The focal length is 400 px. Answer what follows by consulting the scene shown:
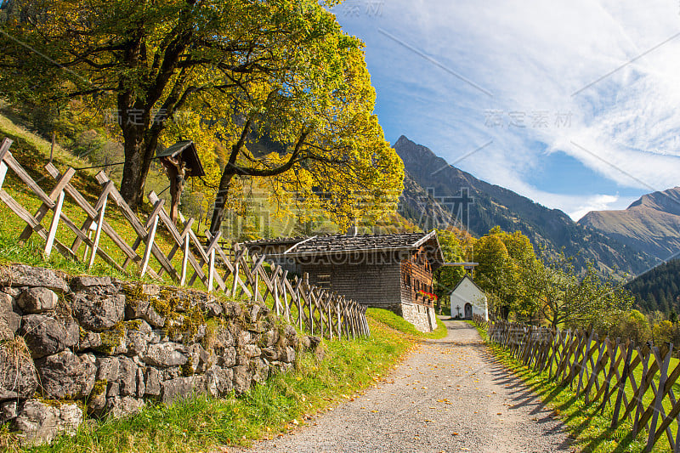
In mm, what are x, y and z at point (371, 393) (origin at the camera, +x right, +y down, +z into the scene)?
(686, 3588, 8703)

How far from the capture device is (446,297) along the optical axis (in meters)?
68.9

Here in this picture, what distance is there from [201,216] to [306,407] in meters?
32.5

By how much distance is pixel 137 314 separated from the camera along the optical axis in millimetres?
4742

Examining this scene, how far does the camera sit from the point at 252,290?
845 centimetres

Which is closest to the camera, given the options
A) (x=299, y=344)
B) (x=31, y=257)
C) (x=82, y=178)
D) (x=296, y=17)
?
(x=31, y=257)

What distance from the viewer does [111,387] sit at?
14.2 ft

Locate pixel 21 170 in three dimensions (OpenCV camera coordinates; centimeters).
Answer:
(-341, -60, 433)

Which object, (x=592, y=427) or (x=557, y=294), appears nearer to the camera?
(x=592, y=427)

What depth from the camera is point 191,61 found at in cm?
1661

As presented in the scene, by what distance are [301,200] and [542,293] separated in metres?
15.0

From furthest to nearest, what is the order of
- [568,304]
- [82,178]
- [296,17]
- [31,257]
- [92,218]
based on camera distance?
[568,304] → [82,178] → [296,17] → [92,218] → [31,257]

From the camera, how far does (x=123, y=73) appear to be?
1495cm

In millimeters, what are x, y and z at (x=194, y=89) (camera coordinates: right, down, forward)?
(-6346, -5958, 17594)

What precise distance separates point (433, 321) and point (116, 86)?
83.7 ft

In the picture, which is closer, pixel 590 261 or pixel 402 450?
pixel 402 450

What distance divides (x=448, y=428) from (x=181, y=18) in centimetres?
1609

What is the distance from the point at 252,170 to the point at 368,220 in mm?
6113

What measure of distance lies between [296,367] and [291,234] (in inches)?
2222

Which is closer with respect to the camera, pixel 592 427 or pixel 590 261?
pixel 592 427

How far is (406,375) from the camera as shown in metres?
11.1

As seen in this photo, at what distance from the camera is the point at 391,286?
80.8ft

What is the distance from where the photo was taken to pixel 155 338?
5.00m
